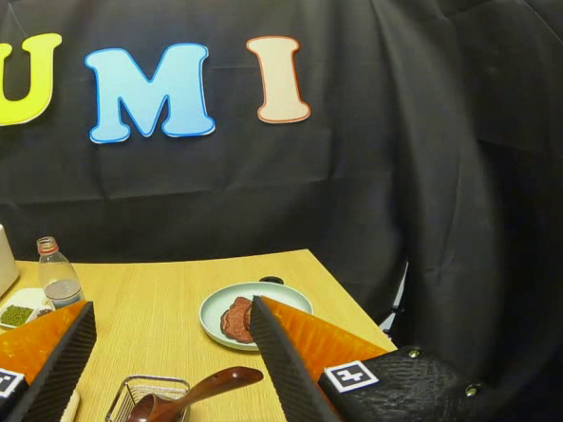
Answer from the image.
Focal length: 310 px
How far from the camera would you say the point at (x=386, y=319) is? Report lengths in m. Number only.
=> 0.94
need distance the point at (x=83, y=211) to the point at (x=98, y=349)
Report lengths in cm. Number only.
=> 48
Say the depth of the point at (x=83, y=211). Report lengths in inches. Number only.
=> 27
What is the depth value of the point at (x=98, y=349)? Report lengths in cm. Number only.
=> 37
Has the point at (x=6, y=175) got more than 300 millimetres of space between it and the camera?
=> yes
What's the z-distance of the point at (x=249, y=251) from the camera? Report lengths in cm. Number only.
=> 86
